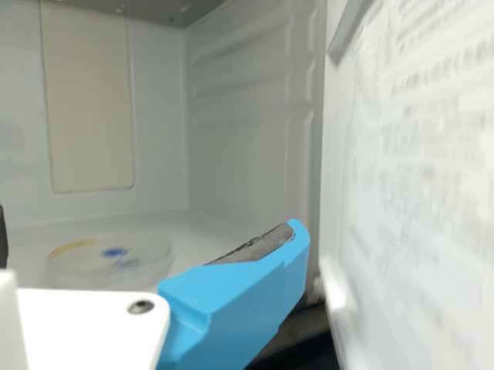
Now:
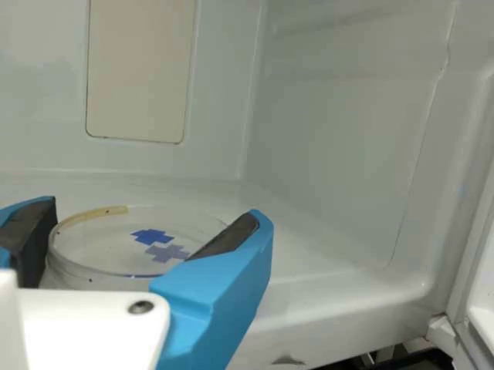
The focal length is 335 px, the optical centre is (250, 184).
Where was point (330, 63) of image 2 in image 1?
[235, 120]
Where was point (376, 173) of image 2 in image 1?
[269, 188]
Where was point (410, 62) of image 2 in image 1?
[274, 117]
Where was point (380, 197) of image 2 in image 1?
[274, 204]
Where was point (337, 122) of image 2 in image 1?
[245, 158]
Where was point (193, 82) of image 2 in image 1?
[143, 143]
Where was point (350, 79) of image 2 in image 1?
[247, 129]
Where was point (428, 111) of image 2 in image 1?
[287, 145]
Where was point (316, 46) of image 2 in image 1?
[225, 110]
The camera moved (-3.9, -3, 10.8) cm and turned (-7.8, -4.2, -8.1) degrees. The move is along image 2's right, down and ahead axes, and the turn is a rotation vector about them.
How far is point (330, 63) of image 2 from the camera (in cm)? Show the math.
Same point in image 1: (235, 120)
Lens distortion: small
Without the rotation = (235, 120) rotated by (7.8, 4.2, 8.1) degrees = (272, 71)
Shift in x = 272 - 330 = -58 px
Pixels from centre = 272 - 250 = 22 px
Depth = (focal length * move right - pixels from centre * move ahead) / shift = (335 * (-3.9) - 22 * 10.8) / (-58) = (-1306.5 - 237.6) / (-58) = -1544.1 / (-58) = 26.6 cm
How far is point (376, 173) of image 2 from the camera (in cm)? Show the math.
Same point in image 1: (269, 188)
Lens distortion: small
Without the rotation = (269, 188) rotated by (7.8, 4.2, 8.1) degrees = (296, 147)
Shift in x = 296 - 376 = -80 px
Pixels from centre = 296 - 250 = 46 px
Depth = (focal length * move right - pixels from centre * move ahead) / shift = (335 * (-3.9) - 46 * 10.8) / (-80) = (-1306.5 - 496.8) / (-80) = -1803.3 / (-80) = 22.5 cm
